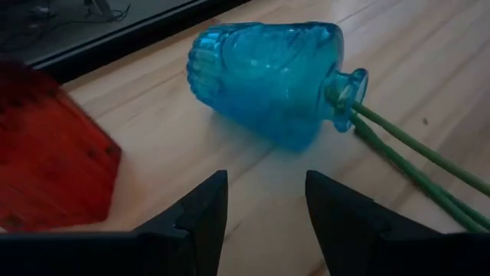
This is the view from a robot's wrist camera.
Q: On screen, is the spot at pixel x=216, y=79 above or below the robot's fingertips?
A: In the picture, the spot at pixel x=216, y=79 is above the robot's fingertips.
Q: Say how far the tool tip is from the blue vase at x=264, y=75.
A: About 51 mm.
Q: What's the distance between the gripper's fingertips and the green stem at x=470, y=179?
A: 116 mm from the fingertips.
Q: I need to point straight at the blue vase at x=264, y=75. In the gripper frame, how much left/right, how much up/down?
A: Shift 2 mm to the left and 44 mm up.
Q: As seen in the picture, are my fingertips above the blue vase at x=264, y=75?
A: No.
